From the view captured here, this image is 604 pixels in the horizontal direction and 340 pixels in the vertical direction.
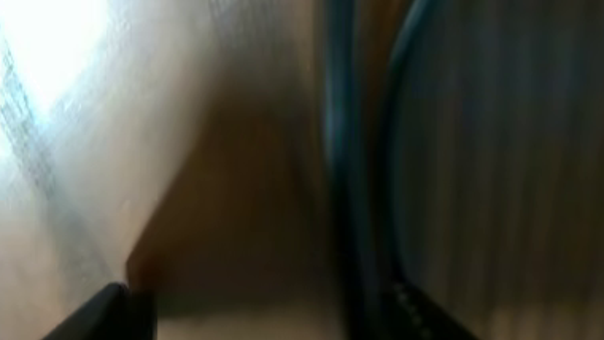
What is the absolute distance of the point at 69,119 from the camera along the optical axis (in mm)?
79

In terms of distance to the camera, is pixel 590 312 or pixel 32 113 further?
pixel 590 312

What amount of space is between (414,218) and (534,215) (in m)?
0.022

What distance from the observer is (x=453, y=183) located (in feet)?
0.301

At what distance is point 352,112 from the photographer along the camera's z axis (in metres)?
0.083

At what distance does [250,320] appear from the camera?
10.3cm

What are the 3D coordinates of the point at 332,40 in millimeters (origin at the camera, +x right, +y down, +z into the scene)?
(5, -20, 77)

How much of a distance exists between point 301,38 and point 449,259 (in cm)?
5.1

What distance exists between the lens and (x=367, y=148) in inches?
3.42

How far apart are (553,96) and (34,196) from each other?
88 mm

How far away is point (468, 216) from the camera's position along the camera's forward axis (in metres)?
0.095

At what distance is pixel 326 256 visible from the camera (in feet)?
0.317

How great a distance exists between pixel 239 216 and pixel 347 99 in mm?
28

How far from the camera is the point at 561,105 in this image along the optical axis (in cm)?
8.6

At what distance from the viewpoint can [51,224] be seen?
0.088m

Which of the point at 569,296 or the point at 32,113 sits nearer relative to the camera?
the point at 32,113

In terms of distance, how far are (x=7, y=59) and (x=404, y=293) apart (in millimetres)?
74

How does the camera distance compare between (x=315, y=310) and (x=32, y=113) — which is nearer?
(x=32, y=113)

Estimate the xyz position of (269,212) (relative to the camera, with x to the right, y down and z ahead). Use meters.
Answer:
(-0.006, 0.007, 0.091)

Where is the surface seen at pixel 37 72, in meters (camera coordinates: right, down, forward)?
(-0.041, -0.015, 0.075)

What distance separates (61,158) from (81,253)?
0.019m
